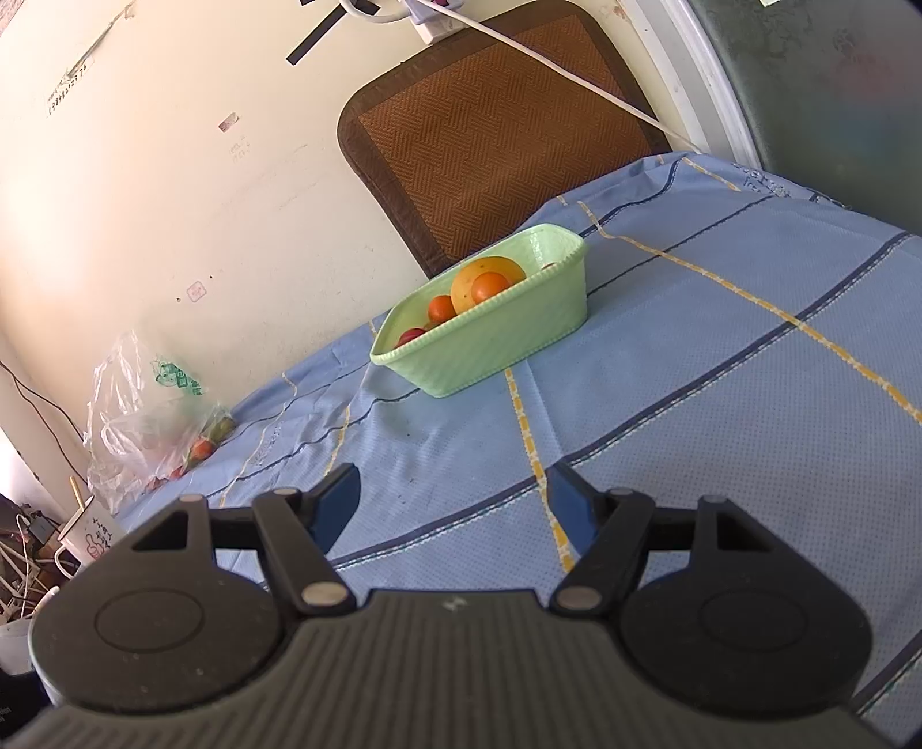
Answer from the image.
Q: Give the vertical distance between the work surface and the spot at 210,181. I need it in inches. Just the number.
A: 12.5
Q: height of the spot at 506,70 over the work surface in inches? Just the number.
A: 8.5
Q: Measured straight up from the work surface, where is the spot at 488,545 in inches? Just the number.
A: 0.0
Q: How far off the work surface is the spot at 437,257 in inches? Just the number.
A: 1.7
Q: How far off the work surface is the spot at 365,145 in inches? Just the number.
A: 8.5
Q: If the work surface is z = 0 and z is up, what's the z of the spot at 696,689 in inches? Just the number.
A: 3.2
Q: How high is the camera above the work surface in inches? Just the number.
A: 5.4
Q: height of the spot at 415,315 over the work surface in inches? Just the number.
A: 1.2
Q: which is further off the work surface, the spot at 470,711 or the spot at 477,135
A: spot at 477,135
